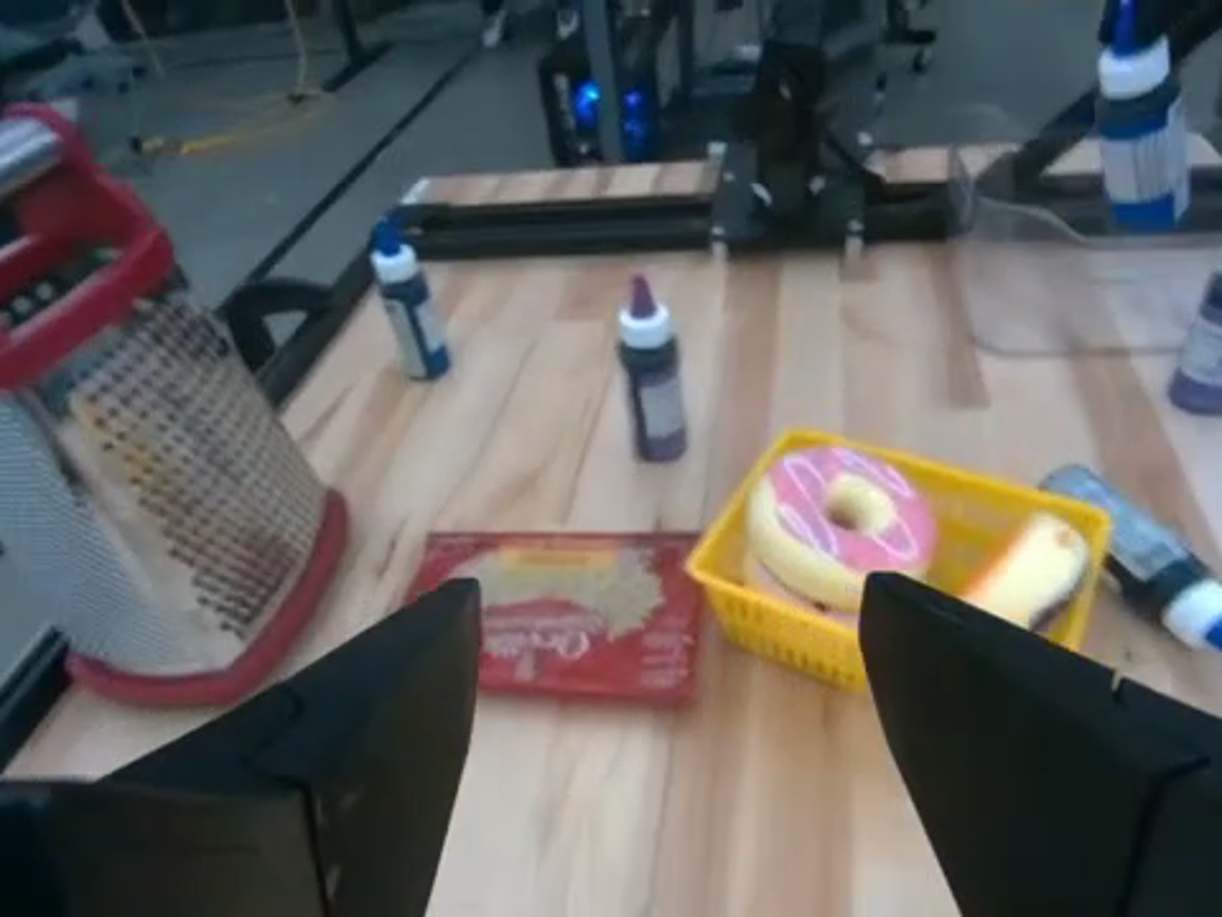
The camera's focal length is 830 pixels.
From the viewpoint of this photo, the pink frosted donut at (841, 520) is 14.9 in away.
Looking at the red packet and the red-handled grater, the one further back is the red packet.
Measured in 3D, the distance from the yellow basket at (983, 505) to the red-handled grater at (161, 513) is 14.6 in.
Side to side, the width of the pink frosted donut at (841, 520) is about 3.1 in.
